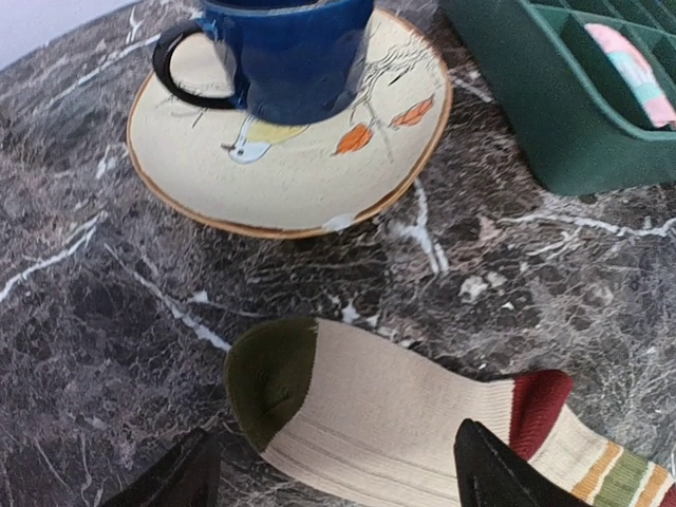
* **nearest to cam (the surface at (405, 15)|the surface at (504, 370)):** The surface at (504, 370).
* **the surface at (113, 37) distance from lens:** 27.1 cm.
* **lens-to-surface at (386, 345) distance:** 16.9 cm.
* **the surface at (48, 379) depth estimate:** 17.0 cm.
